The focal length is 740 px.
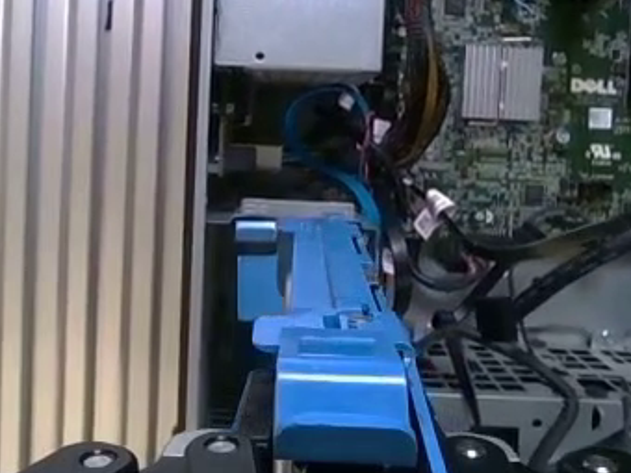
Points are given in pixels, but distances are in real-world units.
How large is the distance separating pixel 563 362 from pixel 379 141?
0.540 ft

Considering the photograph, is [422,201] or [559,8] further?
[559,8]

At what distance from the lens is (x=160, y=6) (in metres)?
0.42

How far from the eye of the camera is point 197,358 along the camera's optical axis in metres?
0.28

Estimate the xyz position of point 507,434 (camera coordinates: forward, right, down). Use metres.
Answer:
(0.365, 0.091, 0.094)

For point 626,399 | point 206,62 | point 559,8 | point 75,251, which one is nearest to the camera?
point 206,62

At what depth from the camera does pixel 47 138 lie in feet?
1.41

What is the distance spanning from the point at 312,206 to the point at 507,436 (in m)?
0.16

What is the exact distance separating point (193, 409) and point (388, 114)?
0.612ft

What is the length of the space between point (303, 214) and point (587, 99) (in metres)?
0.22

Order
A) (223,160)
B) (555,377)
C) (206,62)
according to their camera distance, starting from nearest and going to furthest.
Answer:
(206,62) → (223,160) → (555,377)

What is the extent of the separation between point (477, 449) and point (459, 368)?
0.24 m

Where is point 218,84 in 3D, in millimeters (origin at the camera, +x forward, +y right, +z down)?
(290, -39, -61)

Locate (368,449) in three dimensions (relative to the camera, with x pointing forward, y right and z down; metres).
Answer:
(0.106, 0.007, 0.030)

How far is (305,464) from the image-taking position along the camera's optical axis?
110 mm

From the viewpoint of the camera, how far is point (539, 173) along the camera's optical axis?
426 millimetres

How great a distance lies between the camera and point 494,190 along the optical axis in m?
0.43

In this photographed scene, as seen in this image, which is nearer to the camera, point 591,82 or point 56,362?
point 591,82

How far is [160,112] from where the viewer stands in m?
0.43

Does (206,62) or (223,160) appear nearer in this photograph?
(206,62)

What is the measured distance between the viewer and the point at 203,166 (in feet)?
0.88

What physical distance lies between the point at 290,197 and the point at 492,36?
0.17 m

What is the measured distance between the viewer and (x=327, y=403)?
0.354 ft
